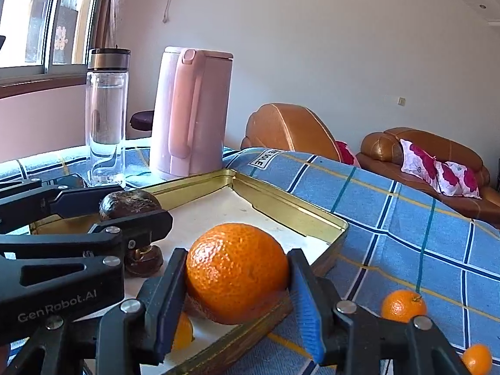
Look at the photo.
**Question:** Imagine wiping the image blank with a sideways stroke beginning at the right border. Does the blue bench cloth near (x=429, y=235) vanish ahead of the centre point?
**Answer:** Yes.

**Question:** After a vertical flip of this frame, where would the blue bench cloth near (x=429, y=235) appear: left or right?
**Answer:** Right.

